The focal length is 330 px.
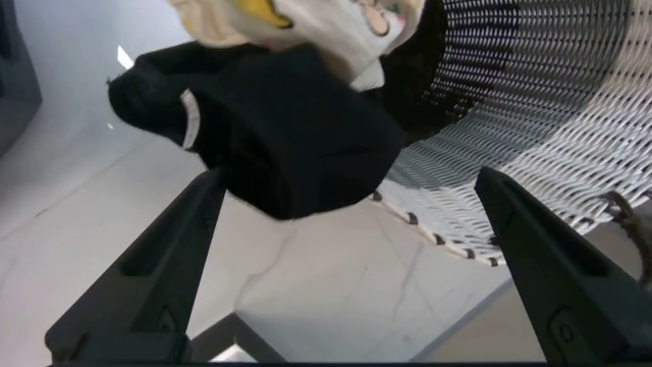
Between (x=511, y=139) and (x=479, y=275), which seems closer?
(x=511, y=139)

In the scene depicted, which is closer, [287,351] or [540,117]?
[540,117]

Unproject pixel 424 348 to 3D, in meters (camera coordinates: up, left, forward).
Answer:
(-0.535, -0.319, 1.057)

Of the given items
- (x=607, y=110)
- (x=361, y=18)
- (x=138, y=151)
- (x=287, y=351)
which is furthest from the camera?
(x=287, y=351)

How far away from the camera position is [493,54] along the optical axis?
57.0cm

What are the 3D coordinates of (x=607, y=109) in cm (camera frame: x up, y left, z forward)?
(9.4, -36.4, 42.1)

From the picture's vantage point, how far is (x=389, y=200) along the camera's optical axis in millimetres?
237

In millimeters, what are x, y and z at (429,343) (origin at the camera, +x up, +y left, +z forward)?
(-518, -335, 1056)

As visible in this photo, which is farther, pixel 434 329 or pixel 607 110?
pixel 434 329

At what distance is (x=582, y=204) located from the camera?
0.326m

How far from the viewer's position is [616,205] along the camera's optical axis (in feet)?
1.033

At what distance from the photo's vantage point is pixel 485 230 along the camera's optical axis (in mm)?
316

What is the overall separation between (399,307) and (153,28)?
2.921ft

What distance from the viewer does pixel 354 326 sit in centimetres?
92.7

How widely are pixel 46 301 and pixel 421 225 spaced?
766 mm

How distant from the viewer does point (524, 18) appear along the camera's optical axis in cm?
51.6

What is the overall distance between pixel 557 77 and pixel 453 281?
66.7 centimetres

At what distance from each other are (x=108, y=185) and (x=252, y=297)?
395 millimetres

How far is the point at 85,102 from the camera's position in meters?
0.533

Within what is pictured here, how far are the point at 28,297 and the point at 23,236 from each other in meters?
0.137

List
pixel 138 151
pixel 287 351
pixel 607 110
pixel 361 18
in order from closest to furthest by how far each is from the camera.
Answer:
pixel 361 18 < pixel 607 110 < pixel 138 151 < pixel 287 351

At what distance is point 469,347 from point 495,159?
31.31 inches

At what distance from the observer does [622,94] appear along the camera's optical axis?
0.420 metres
